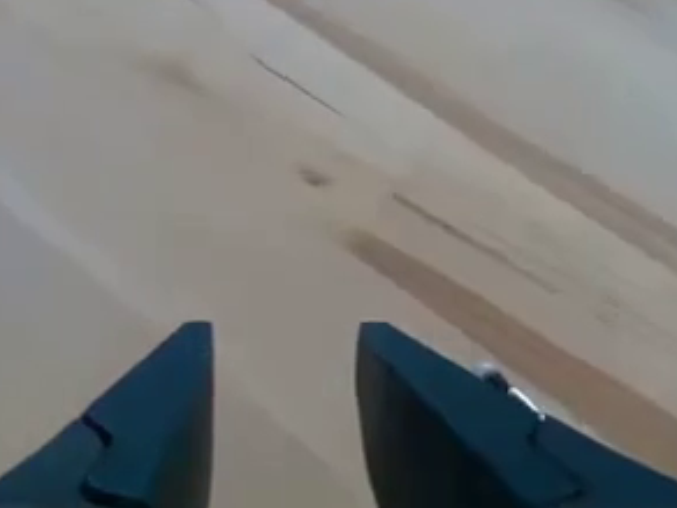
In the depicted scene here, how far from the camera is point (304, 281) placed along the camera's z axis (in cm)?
18.4

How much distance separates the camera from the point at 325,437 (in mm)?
177

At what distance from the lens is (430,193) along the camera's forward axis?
0.193m

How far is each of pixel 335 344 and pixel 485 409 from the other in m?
0.103

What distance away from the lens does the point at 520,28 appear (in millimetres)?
207

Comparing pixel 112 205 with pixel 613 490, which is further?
pixel 112 205

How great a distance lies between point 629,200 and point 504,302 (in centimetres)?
4.2

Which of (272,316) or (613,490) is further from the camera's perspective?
(272,316)

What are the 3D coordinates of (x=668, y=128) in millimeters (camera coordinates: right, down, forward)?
(84, -33, 205)

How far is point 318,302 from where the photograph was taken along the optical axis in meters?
0.184

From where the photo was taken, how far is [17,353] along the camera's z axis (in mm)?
171

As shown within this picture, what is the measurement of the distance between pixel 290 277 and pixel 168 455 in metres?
0.119

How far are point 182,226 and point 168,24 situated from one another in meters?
0.056

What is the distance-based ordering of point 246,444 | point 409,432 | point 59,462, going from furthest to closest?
point 246,444 > point 409,432 > point 59,462

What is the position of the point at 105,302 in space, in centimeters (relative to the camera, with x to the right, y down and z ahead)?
(-5.7, 1.2, 17.6)

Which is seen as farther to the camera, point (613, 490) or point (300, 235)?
point (300, 235)

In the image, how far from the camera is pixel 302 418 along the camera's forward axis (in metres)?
0.177

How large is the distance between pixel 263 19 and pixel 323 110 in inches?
1.20

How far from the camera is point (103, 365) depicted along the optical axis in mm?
173

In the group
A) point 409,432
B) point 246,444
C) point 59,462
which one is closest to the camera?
point 59,462

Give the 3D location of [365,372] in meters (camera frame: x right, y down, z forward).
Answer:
(0.003, 0.016, 0.101)

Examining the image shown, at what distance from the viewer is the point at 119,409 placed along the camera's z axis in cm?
7.3

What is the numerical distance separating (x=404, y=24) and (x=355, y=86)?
0.023m
